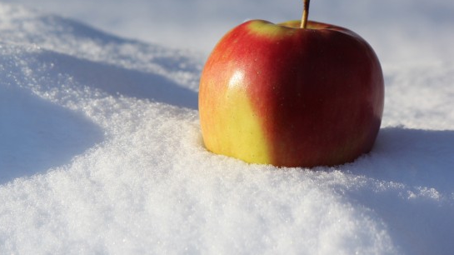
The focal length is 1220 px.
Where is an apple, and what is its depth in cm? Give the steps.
Location: (291, 94)
Opposite edges: (198, 94), (383, 92)
Apparent span = √((383 − 198)² + (94 − 92)²) = 185 px
Actual span ≈ 7.5 cm
Depth = focal length × actual span / apparent span = 1220 × 7.5 / 185 = 49.5 cm
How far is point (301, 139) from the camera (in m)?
0.49
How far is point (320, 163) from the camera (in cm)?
49.8
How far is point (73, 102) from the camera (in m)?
0.56
